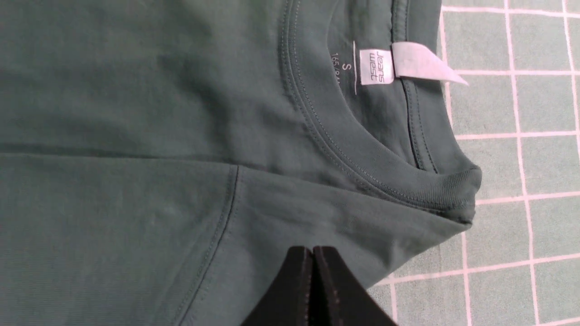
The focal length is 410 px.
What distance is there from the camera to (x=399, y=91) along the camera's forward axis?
23.7cm

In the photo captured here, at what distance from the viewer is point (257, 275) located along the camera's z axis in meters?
0.215

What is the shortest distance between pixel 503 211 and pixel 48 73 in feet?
0.867

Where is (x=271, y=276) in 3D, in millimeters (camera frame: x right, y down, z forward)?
(-14, 56, 217)

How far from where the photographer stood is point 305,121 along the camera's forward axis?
0.225 metres

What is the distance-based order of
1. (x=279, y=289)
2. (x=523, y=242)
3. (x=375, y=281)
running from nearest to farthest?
1. (x=279, y=289)
2. (x=375, y=281)
3. (x=523, y=242)

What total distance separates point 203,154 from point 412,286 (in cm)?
14.1

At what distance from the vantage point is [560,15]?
0.279 meters

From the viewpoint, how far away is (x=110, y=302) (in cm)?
19.7

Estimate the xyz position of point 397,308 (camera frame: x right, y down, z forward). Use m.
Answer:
(0.057, 0.079, 0.237)

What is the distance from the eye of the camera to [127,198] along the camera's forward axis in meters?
0.201

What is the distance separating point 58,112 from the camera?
7.74 inches

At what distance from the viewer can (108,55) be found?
20.4 cm

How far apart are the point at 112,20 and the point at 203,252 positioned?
0.409 ft

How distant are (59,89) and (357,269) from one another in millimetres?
176

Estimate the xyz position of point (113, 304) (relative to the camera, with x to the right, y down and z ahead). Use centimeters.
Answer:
(-8.8, 6.4, 19.7)

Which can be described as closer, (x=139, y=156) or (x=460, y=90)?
(x=139, y=156)

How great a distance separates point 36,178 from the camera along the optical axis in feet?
0.631

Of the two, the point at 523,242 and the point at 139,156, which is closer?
the point at 139,156

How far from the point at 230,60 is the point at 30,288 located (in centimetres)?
14.5

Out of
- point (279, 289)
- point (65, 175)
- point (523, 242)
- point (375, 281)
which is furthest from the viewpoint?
point (523, 242)

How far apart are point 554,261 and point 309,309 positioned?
244 mm
